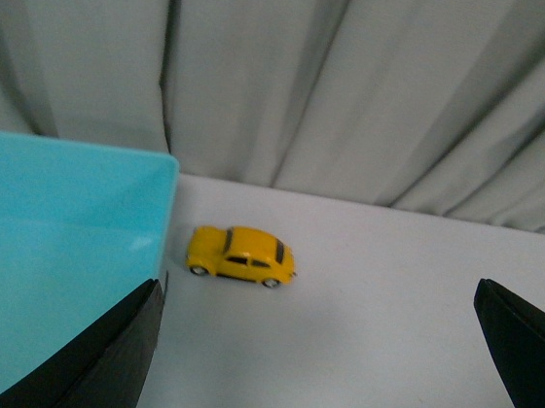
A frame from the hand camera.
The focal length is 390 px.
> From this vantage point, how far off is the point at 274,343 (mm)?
348
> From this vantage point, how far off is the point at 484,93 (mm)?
367
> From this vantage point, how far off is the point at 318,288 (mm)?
398
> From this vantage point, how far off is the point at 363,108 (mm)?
357
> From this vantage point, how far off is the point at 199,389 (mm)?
308
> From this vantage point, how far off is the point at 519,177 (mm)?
425
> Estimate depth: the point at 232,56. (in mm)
322
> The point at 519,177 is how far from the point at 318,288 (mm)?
256
